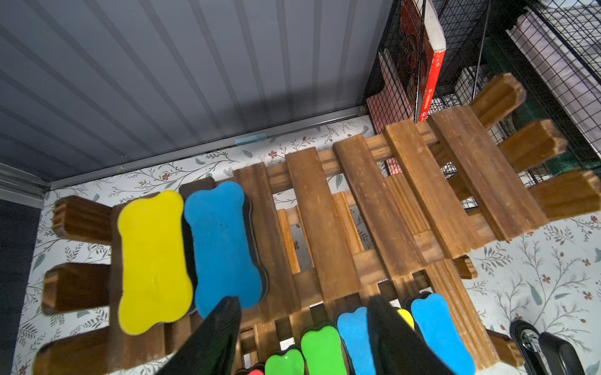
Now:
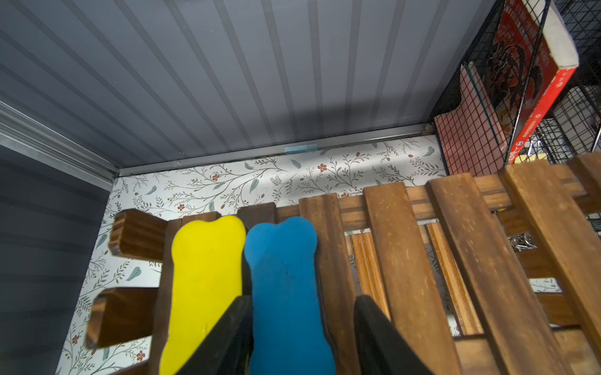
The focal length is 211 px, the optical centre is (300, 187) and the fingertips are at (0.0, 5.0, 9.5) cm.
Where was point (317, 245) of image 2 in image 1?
[246, 201]
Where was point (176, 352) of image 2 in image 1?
[131, 303]
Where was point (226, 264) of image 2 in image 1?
[168, 230]
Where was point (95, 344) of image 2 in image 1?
[52, 309]
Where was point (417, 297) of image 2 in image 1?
[325, 227]
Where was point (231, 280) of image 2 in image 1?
[174, 241]
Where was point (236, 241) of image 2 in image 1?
[176, 209]
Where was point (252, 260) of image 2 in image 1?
[191, 220]
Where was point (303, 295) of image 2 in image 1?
[235, 238]
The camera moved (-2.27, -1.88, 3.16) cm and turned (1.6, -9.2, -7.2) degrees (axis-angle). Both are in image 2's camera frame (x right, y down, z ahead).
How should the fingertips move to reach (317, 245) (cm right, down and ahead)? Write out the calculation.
Same point in image 1: (246, 201)
Lens distortion: small
Corrected for the turn = (246, 201) rotated by (-1.6, 9.2, 7.2) degrees = (279, 202)
Disparity in y = 202 - 245 = -43 px
Pixels from centre = 202 - 187 = 15 px
Depth = (focal length · move down - pixels from centre · move ahead) / disparity = (211 · (-1.88) - 15 · 3.16) / (-43) = (-396.68 - 47.4) / (-43) = -444.08 / (-43) = 10.3 cm
Right of the camera = (x - centre x) · depth / focal length = (317 - 300) · 10.3 / 211 = 0.8 cm
Down from the camera = (y - centre y) · depth / focal length = (245 - 187) · 10.3 / 211 = 2.8 cm
From the fingertips = (right, down, depth) - fingertips = (0.8, 2.8, 10.3) - (0.0, 5.0, 9.5) = (0.8, -2.2, 0.8) cm
Would closing now pinch that exact spot? no
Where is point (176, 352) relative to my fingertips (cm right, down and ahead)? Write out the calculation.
Same point in image 1: (131, 303)
Lens distortion: small
Corrected for the turn = (131, 303) rotated by (-1.6, 9.2, 7.2) degrees = (167, 279)
Disparity in y = 279 - 352 = -73 px
Pixels from centre = 279 - 187 = 92 px
Depth = (focal length · move down - pixels from centre · move ahead) / disparity = (211 · (-1.88) - 92 · 3.16) / (-73) = (-396.68 - 290.72) / (-73) = -687.4 / (-73) = 9.4 cm
Right of the camera ≈ -5.5 cm
Down from the camera ≈ 7.0 cm
From the fingertips = (right, down, depth) - fingertips = (-5.5, 7.0, 9.4) - (0.0, 5.0, 9.5) = (-5.5, 2.0, -0.1) cm
Would closing now pinch that exact spot? no
